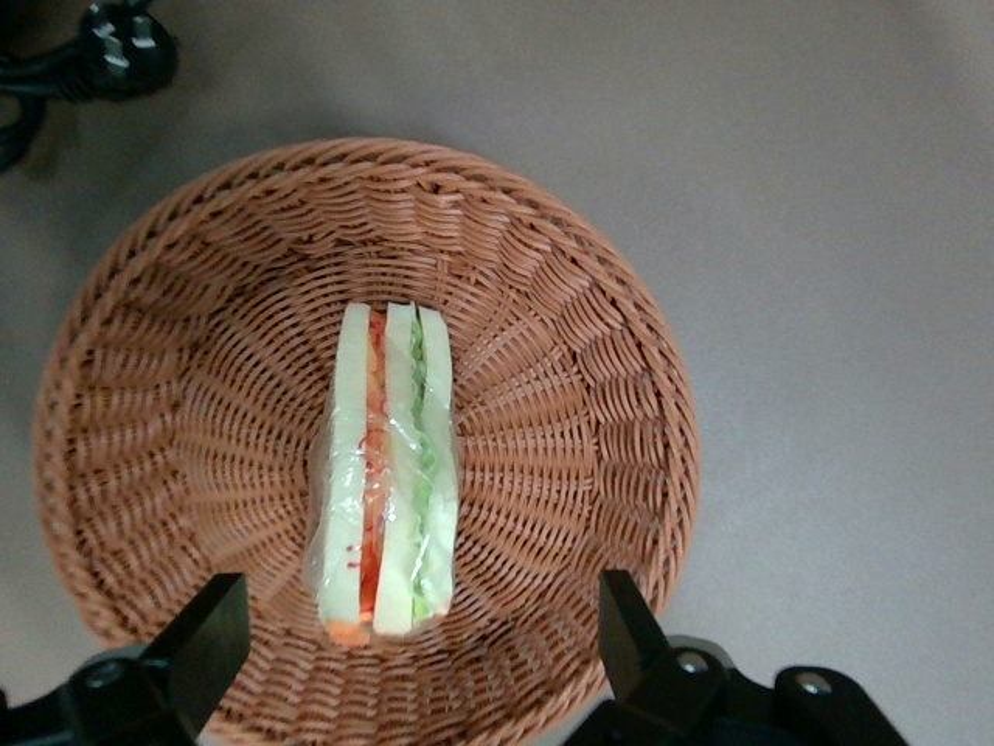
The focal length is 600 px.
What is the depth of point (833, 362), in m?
0.319
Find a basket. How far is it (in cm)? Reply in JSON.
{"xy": [589, 311], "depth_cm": 27.5}
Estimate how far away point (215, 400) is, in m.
0.300
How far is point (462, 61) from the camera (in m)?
0.298
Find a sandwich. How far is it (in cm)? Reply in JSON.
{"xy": [390, 484], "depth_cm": 22.6}
